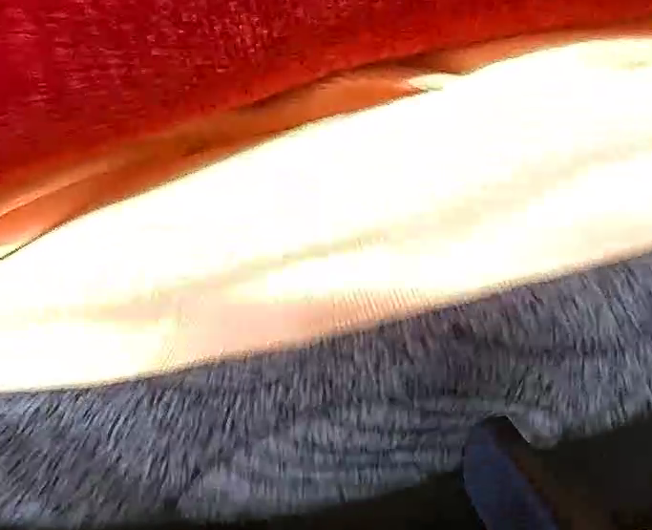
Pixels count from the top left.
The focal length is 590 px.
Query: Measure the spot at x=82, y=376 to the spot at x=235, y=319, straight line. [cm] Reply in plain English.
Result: Straight-line distance, the spot at x=82, y=376 to the spot at x=235, y=319: 3.2 centimeters.
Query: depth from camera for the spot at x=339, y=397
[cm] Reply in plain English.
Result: The spot at x=339, y=397 lies at roughly 10.3 centimeters from the camera.
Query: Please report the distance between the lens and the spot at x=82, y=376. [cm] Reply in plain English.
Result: The image puts the spot at x=82, y=376 at a depth of 10.4 centimeters.
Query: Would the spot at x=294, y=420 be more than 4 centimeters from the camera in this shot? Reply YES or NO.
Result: YES
